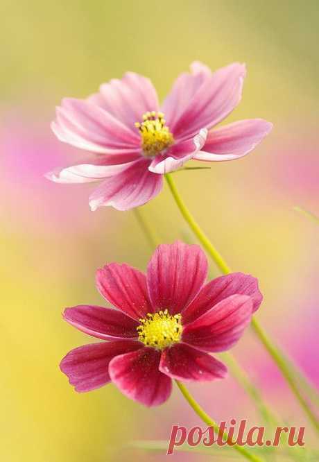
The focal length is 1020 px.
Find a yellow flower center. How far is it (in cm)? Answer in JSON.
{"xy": [154, 134], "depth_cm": 34.9}
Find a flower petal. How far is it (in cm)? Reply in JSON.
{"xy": [84, 173], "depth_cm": 30.5}
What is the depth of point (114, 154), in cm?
35.0
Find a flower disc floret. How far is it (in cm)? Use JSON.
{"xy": [160, 329], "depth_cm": 29.0}
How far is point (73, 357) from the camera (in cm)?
27.4
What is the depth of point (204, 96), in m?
0.35
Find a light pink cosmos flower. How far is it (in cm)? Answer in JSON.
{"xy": [153, 132], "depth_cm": 34.9}
